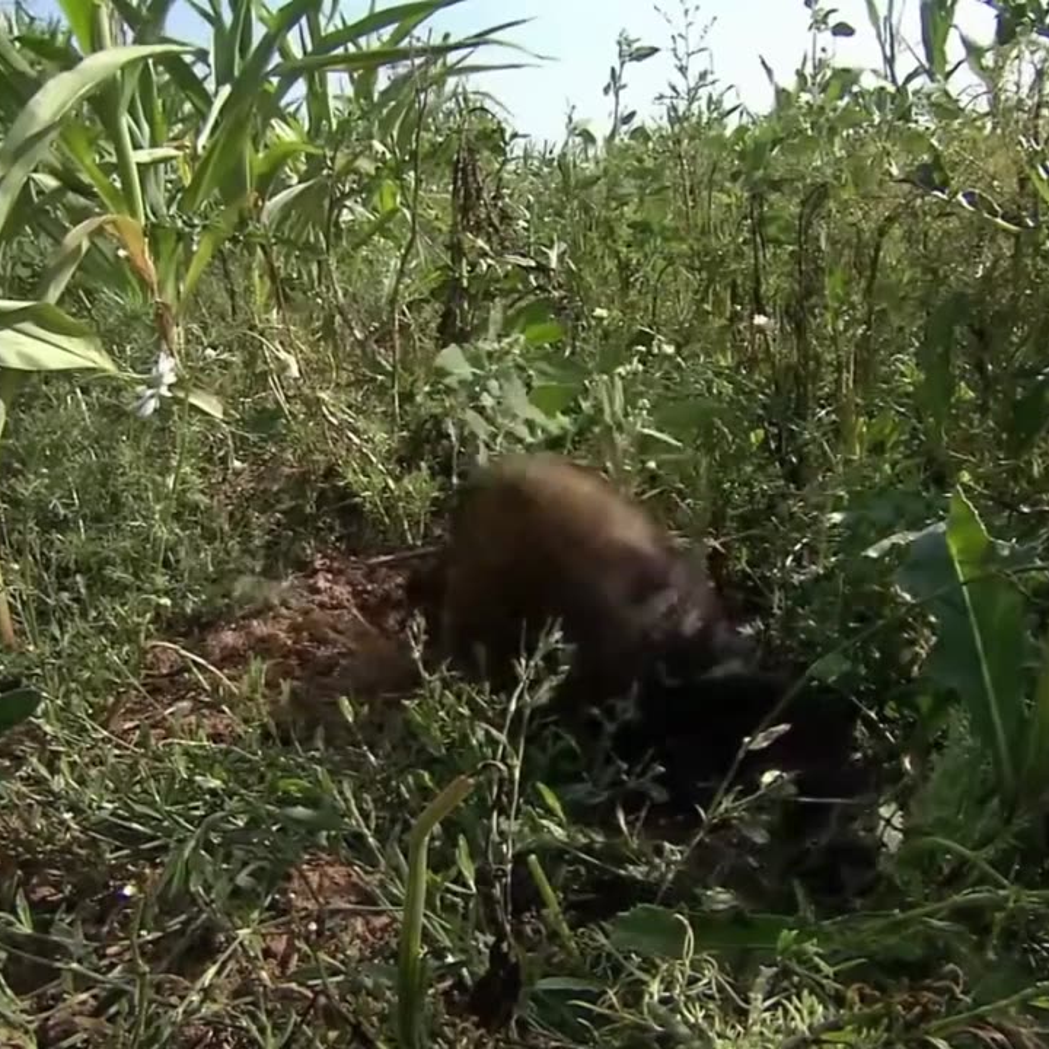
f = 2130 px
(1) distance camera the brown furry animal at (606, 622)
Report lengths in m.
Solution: 1.21 m
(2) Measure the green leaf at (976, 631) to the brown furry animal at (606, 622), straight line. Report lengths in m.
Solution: 0.21 m
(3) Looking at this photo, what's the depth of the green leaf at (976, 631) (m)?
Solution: 1.13 m
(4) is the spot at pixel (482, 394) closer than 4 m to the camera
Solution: Yes
